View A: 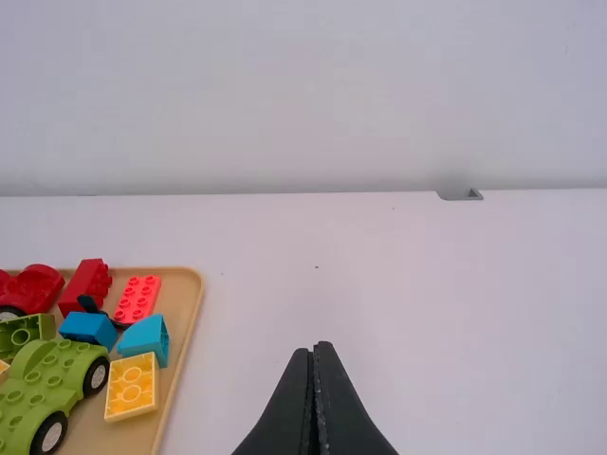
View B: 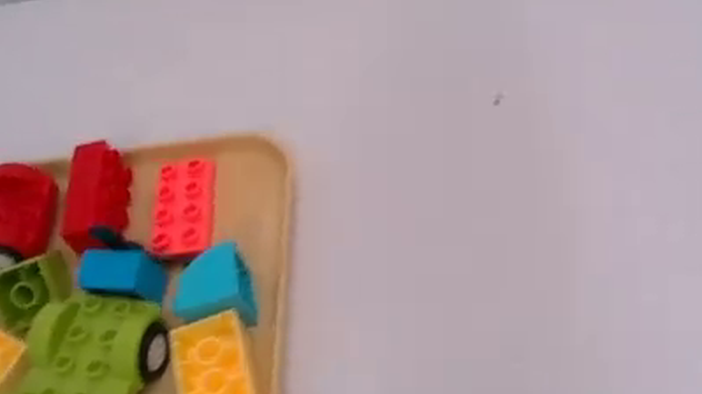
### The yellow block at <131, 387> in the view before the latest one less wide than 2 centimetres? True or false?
False

